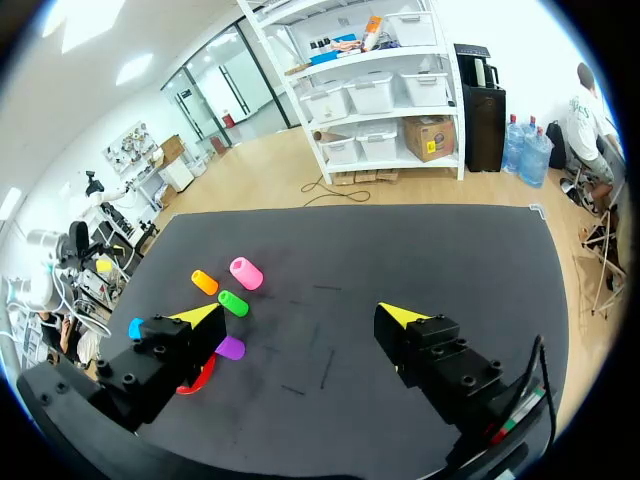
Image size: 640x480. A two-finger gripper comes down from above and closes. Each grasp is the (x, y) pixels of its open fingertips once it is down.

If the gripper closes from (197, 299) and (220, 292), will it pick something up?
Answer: No

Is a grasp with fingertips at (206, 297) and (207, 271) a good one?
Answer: Yes

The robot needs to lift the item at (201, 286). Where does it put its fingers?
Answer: [[200, 293], [213, 274]]

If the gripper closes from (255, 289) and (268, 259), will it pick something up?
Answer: No

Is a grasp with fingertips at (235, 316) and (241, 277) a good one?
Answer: No

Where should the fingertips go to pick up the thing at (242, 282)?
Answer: [[237, 287], [258, 263]]

